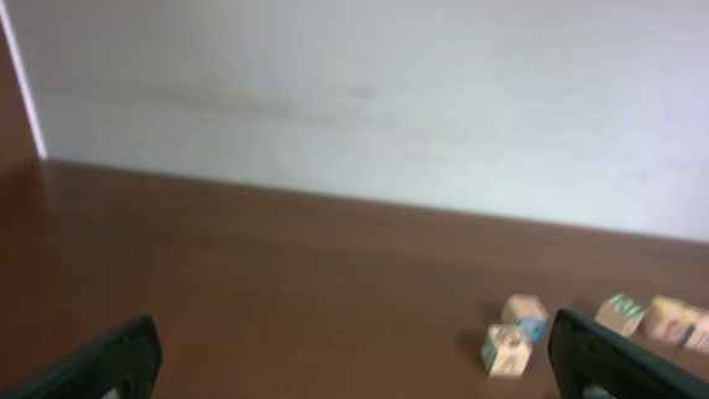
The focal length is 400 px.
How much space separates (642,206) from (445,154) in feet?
1.098

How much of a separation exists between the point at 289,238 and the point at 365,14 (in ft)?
1.047

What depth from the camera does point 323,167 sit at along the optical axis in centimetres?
64.0

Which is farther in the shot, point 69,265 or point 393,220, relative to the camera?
point 393,220

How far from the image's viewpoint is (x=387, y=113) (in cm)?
59.4

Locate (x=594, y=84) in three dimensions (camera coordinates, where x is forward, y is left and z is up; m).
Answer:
(0.555, -0.340, 0.164)

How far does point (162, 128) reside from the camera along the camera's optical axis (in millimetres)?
628

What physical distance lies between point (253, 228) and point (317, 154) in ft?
0.539

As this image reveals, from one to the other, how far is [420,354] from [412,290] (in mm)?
93

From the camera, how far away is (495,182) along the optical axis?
0.632 m

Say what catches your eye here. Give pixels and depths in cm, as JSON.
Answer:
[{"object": "pale wall", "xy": [369, 93], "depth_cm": 58.3}]

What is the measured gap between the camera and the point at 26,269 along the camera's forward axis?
416 millimetres

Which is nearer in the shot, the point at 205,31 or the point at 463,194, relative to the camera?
the point at 205,31

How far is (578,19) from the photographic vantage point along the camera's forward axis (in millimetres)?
520

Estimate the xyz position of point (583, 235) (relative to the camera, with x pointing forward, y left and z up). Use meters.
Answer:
(0.629, -0.364, -0.057)

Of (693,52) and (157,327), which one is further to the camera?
(693,52)

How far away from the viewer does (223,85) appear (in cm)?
59.1

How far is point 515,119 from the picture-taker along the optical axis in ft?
1.921
